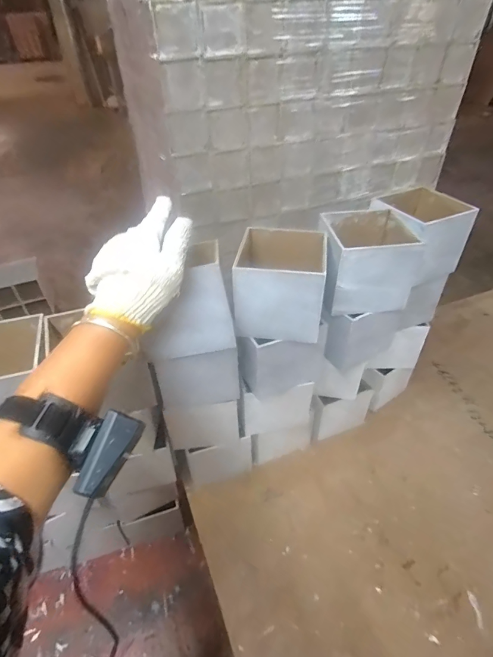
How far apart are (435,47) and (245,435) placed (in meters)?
1.27

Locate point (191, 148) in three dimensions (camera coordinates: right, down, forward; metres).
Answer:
(-0.155, -0.506, 1.071)

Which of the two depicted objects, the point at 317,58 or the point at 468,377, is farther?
the point at 317,58

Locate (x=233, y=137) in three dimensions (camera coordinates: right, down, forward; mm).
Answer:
(-38, -547, 1091)

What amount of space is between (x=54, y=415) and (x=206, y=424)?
1.074 feet

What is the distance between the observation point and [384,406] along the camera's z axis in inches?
32.08

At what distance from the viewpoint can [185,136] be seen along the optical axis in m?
1.04

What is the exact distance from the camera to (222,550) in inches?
24.55

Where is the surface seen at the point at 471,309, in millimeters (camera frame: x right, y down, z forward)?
(654, -56, 1110)

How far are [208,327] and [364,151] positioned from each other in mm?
1106

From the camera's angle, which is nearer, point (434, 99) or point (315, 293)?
point (315, 293)

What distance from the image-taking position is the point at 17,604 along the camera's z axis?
0.829ft

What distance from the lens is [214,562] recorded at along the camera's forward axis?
60.9cm

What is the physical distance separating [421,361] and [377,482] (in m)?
0.35

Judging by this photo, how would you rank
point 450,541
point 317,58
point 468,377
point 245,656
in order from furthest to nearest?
point 317,58 > point 468,377 > point 450,541 > point 245,656

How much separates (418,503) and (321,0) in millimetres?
1190

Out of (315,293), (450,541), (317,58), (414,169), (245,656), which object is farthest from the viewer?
(414,169)

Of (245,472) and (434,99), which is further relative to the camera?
(434,99)

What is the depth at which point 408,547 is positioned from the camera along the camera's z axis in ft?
2.02

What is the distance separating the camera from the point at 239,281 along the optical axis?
1.531 feet

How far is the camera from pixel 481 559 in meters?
0.61

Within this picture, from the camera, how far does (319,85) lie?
1.10 meters

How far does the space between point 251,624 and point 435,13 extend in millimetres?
1521
